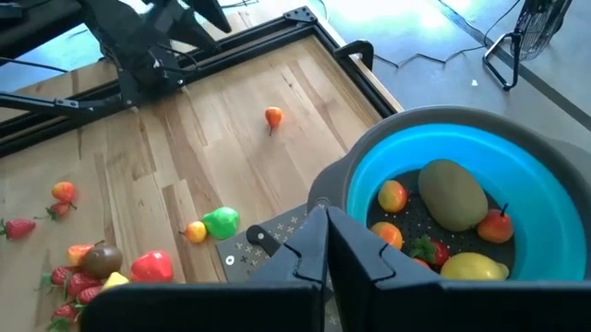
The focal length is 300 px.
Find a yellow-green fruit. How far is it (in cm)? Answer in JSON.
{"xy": [468, 266], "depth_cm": 24.6}
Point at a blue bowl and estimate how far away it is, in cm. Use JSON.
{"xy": [524, 173], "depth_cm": 26.7}
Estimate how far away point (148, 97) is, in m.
0.605
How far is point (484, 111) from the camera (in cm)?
27.0
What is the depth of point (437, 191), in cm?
27.6
